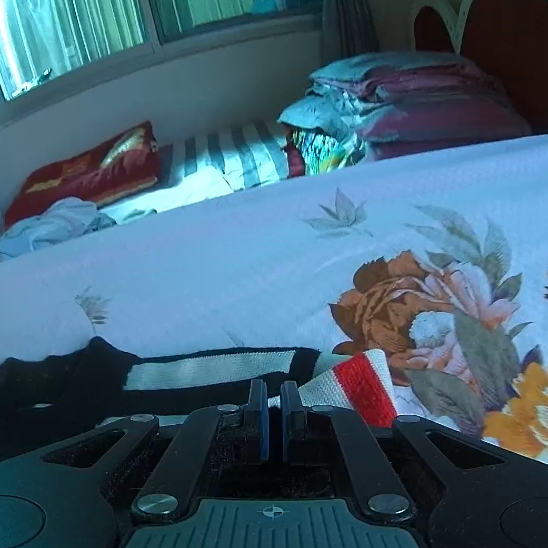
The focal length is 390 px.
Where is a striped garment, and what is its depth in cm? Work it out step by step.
Location: (248, 156)
Edge pixels: (170, 174), (282, 148)
Span in pixels = sqrt((282 - 170)^2 + (174 - 148)^2) = 115 px
Physical span ≈ 40.3 cm
Distance from the camera = focal length * physical span / span in pixels = 390 * 40.3 / 115 = 136.7 cm
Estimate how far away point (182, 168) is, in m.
1.325
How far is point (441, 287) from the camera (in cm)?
25.7
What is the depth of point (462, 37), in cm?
108.7
